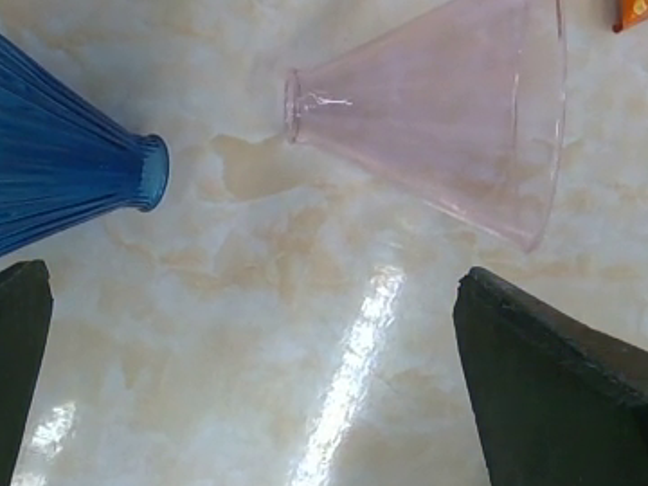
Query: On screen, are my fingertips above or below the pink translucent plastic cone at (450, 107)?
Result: Below
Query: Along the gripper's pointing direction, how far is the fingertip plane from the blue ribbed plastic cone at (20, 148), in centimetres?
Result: Approximately 7.5 centimetres
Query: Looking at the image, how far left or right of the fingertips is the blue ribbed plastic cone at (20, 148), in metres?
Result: 0.073 metres left
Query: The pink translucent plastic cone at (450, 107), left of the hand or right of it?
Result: Right
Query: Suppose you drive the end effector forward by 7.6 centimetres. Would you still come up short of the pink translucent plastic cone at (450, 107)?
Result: Yes
